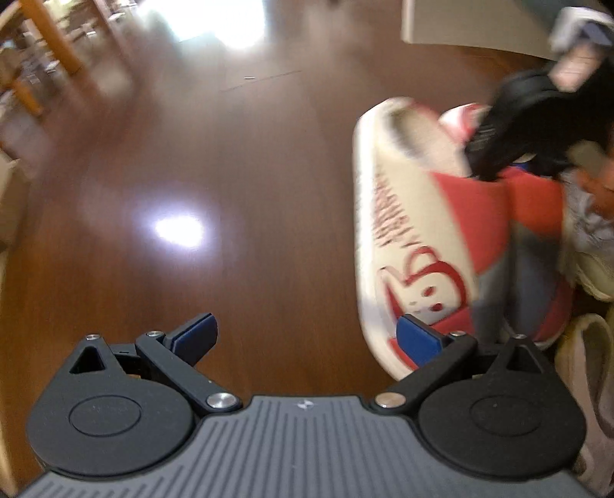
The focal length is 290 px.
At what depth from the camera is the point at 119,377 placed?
0.203 feet

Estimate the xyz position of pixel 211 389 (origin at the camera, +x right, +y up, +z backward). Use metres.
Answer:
(-0.026, -0.035, -0.067)

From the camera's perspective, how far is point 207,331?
4.99 inches

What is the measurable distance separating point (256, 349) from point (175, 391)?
177mm

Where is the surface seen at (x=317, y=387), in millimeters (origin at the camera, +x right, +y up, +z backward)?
(5, -106, -216)

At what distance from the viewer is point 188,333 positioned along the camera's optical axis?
111mm

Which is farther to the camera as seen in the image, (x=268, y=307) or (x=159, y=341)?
(x=268, y=307)

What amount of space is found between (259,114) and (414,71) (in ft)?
0.826

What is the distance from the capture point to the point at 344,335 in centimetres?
23.0

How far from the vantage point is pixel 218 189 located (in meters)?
0.306

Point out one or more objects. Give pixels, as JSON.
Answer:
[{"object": "pale shoe", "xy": [587, 375]}]

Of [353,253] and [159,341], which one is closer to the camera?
[159,341]

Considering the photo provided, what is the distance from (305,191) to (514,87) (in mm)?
226

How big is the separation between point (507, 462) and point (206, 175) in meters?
0.352

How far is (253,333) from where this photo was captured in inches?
9.43

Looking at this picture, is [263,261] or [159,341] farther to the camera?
[263,261]

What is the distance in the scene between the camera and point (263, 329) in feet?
0.786

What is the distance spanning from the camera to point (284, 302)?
0.248m
